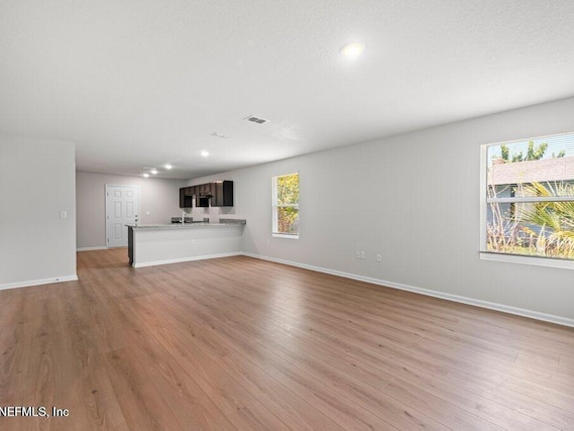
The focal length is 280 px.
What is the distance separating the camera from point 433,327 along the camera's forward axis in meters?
3.03

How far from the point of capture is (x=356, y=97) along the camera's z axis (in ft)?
9.96

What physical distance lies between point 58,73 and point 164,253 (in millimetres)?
4652

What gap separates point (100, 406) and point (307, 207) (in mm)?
4809

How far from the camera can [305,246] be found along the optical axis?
19.9 ft

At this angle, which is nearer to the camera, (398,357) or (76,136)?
(398,357)

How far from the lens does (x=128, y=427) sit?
1557 millimetres

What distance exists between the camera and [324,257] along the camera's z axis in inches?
224

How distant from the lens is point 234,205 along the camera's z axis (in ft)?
26.7

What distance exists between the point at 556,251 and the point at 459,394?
2.47 m

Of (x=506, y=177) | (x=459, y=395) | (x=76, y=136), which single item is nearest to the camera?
(x=459, y=395)

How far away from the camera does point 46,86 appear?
265 cm

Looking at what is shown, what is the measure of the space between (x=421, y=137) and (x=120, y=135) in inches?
185

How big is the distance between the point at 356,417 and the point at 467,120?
3.80 metres

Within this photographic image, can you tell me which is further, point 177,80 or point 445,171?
point 445,171

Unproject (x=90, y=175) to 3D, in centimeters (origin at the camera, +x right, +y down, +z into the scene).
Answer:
(-608, -125, 842)

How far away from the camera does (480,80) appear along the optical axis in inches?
105

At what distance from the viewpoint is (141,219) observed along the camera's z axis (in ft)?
31.0

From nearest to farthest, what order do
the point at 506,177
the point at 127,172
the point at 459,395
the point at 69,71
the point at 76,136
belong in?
the point at 459,395 → the point at 69,71 → the point at 506,177 → the point at 76,136 → the point at 127,172

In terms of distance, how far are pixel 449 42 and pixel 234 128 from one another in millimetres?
2845

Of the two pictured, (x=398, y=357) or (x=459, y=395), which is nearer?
(x=459, y=395)

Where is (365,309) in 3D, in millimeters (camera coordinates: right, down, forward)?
(989, 1185, 3564)

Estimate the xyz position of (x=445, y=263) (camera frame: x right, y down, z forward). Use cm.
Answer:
(224, 68, 403)
